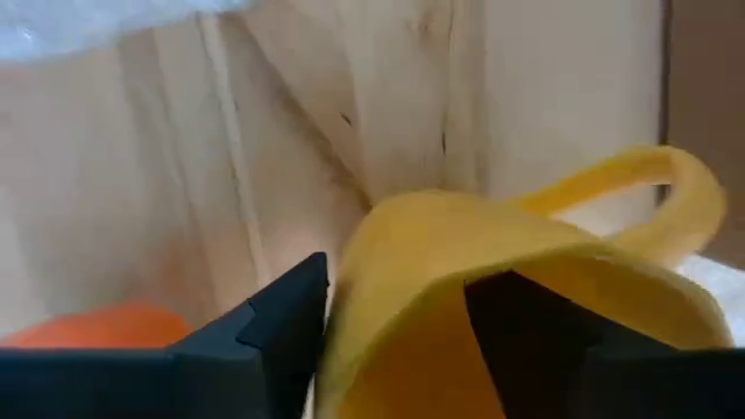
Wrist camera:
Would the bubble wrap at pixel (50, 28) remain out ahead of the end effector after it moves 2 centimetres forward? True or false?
True
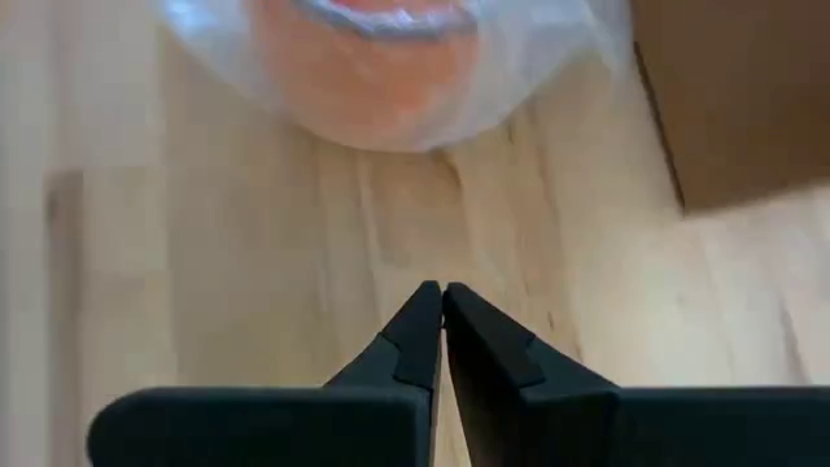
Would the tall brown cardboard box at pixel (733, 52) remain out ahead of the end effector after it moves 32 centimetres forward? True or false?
False
